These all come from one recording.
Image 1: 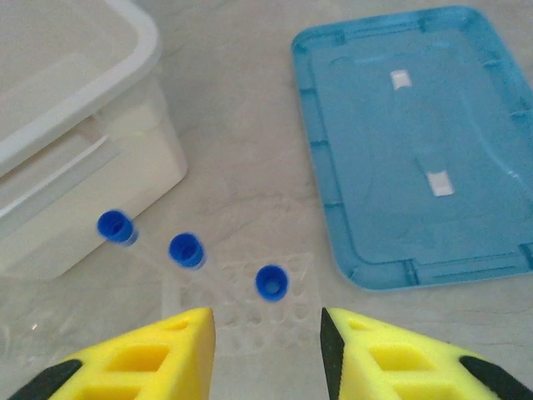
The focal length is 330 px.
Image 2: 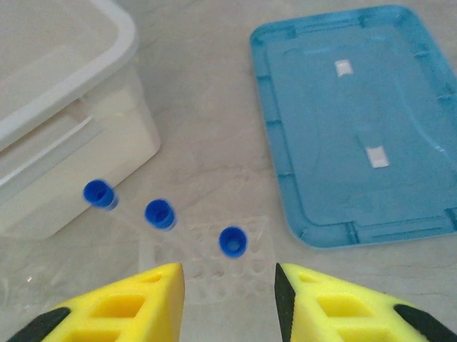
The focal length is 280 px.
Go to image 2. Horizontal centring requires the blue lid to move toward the right.
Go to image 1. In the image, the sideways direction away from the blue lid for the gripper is right.
